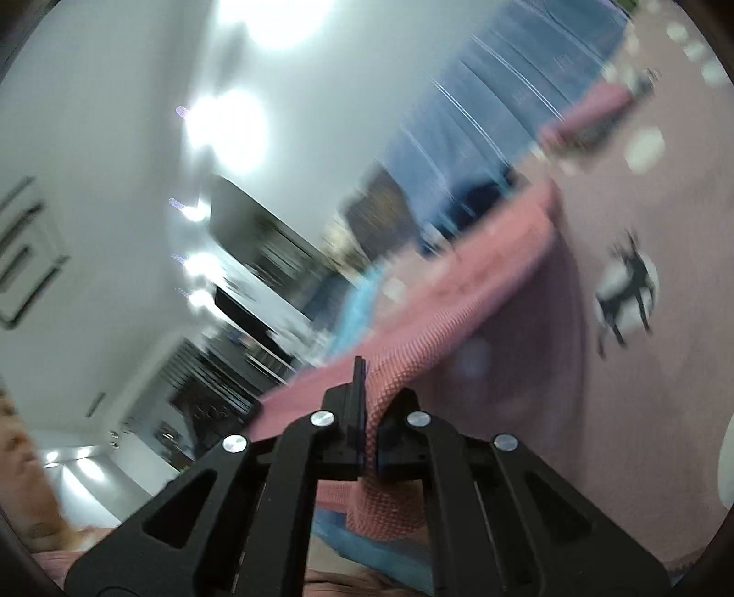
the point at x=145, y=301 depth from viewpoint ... 3.11 m.
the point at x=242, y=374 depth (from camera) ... 4.40 m.
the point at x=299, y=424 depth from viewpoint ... 0.08 m.
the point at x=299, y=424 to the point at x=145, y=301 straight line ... 4.39 m.
